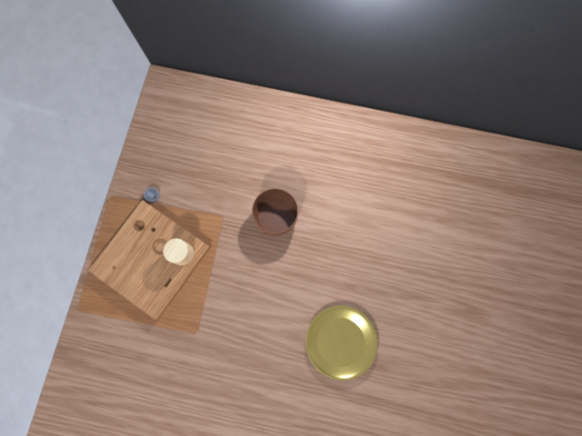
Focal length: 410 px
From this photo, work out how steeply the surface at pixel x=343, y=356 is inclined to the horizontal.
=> 0 degrees
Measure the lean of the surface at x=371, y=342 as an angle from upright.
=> 65 degrees
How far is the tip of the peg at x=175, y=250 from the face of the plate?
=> 0.055 m
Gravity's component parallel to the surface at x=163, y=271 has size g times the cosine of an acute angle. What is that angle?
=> 90 degrees
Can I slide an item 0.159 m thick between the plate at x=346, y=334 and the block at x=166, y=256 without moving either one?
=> yes
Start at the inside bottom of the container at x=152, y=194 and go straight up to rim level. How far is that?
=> 0.011 m
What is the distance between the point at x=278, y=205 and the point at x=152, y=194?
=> 0.313 m
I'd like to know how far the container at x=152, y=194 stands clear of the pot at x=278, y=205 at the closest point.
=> 0.243 m
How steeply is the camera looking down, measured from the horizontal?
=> 78 degrees
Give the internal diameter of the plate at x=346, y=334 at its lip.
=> 0.154 m
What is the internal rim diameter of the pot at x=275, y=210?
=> 0.102 m
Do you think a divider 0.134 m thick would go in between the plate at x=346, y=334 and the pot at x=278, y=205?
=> yes
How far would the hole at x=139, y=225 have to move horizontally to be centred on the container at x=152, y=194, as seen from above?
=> 0.082 m
